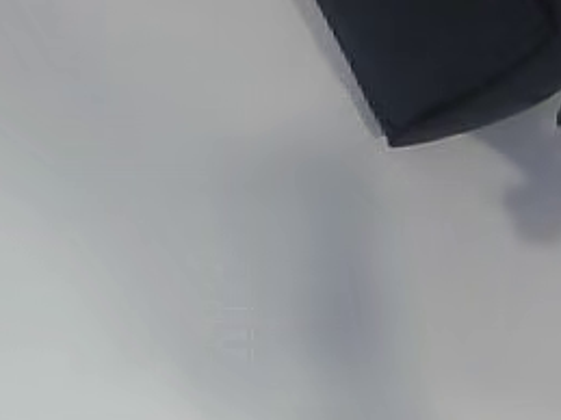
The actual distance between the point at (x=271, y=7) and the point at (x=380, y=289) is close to 12.4 centimetres.
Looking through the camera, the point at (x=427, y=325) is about 43.7 centimetres away.
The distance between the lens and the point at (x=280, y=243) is 43.3 centimetres.
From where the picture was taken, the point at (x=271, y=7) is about 44.8 centimetres away.
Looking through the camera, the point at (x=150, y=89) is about 43.5 centimetres away.
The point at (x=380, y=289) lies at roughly 43.6 centimetres from the camera.
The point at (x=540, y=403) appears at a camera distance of 43.9 centimetres.
